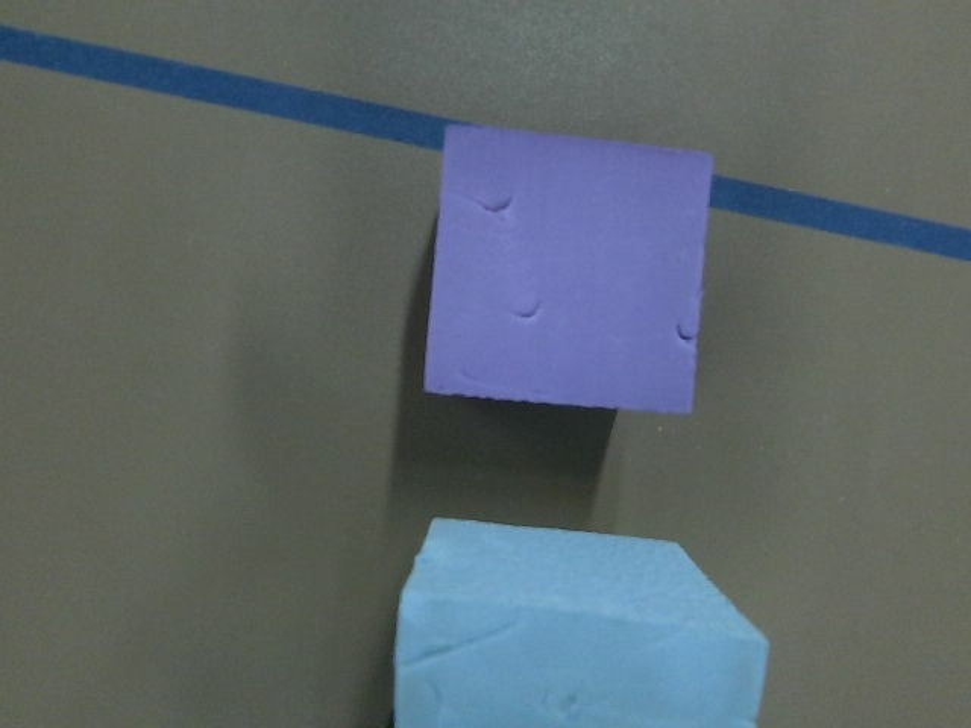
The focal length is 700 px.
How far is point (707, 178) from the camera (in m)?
0.157
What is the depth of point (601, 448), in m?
0.217
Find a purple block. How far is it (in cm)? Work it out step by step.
Pixel: (571, 243)
Opposite edges: (436, 258), (702, 281)
Size in pixels = √((702 - 436)² + (281 - 258)²) = 267 px
Physical size ≈ 6.0 cm
Distance = focal length × physical size / size in pixels = 700 × 6.0 / 267 = 15.7 cm
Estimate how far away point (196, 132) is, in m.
0.205
